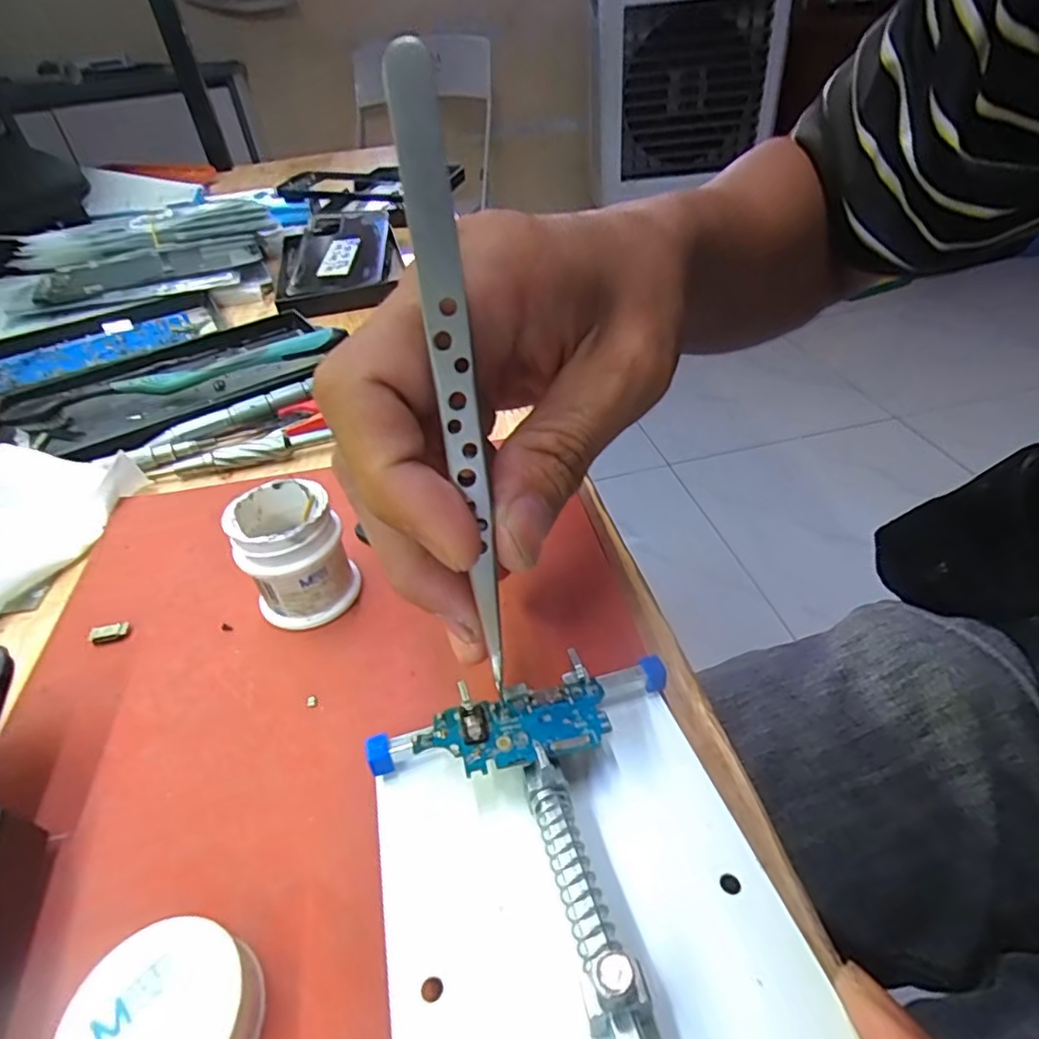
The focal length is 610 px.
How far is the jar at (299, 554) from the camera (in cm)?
20.5
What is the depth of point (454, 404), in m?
0.13
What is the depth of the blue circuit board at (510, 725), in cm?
15.1
